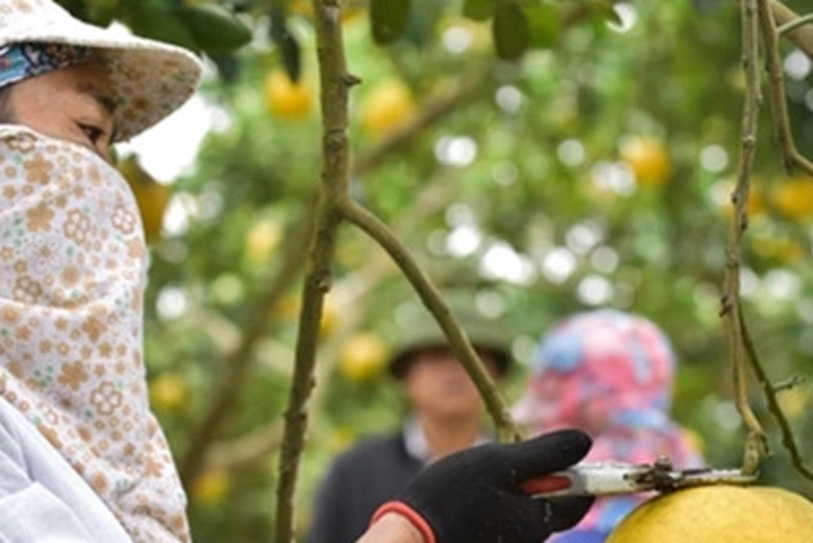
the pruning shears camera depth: 1.95 metres.
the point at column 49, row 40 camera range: 1.91 metres.
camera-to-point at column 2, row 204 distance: 1.88 metres.
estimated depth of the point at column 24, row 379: 1.88 metres.
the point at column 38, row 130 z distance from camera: 1.92 metres.
